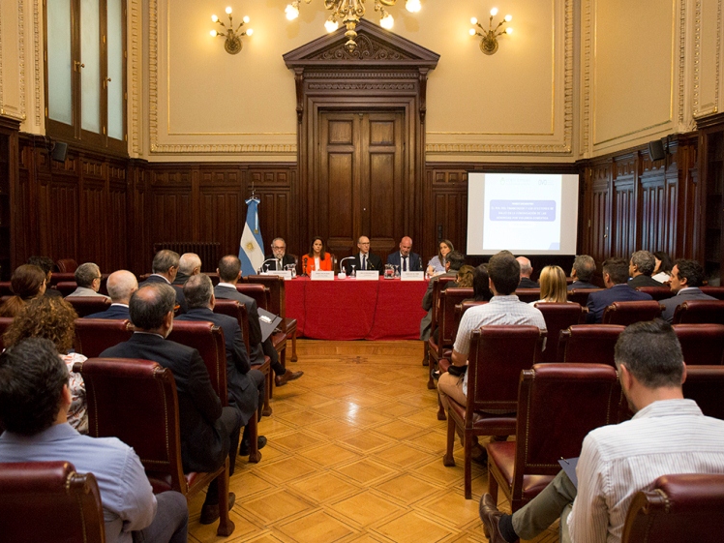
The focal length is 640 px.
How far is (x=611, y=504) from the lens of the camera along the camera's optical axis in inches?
62.1

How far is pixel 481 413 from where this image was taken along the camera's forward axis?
3315 mm

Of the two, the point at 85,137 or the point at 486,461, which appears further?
the point at 85,137

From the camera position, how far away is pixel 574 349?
309cm

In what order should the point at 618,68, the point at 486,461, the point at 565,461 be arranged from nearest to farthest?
the point at 565,461
the point at 486,461
the point at 618,68

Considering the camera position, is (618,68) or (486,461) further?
(618,68)

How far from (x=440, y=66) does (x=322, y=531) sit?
8080 millimetres

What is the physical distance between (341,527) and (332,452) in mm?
995

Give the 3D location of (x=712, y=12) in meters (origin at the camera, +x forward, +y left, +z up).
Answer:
(6.36, -3.48, 2.57)

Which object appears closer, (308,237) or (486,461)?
(486,461)

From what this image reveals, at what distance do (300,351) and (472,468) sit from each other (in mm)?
3282

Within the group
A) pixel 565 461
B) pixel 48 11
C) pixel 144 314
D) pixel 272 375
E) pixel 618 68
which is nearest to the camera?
pixel 565 461

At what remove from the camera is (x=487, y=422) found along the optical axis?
3243 millimetres

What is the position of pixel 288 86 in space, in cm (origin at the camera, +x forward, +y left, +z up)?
(968, 111, 280)

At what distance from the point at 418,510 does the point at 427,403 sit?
1895 mm

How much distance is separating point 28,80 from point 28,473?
249 inches

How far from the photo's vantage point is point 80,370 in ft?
7.74

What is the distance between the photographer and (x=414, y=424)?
4.56 m

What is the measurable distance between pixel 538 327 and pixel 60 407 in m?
2.25

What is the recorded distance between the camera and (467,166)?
32.0ft

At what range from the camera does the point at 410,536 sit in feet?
9.62

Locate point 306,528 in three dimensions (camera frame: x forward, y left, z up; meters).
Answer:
(3.00, 0.26, -1.21)

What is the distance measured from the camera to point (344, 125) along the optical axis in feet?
32.0
